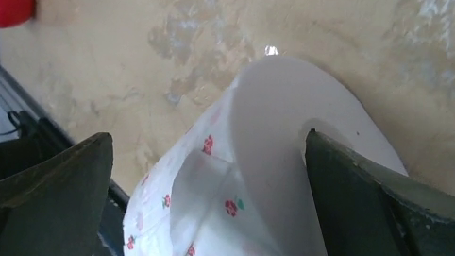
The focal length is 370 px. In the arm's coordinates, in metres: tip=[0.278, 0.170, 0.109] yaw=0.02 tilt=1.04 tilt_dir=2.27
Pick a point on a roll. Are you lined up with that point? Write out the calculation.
Roll: pixel (279, 144)
Going straight down, the gripper lands at: (208, 136)
Gap right in the image ≈ 0.019 m
Gap up in the image ≈ -0.003 m
Image right, in the arm's axes = (cos(yaw), sin(yaw)) = (cos(0.02), sin(0.02)) = (1.000, 0.020)
Image up, in the arm's axes = (-sin(yaw), cos(yaw)) = (-0.020, 1.000)
Move = gap right × image right + gap up × image up = 0.019 × (1.000, 0.020) + (-0.003) × (-0.020, 1.000) = (0.019, -0.003) m
Goal = tip + move = (0.278, 0.170) + (0.019, -0.003) = (0.297, 0.167) m
Length of the move = √(0.019² + (-0.003)²) = 0.019 m
Lined up (within 0.02 m)? 0.019 < 0.02, so yes
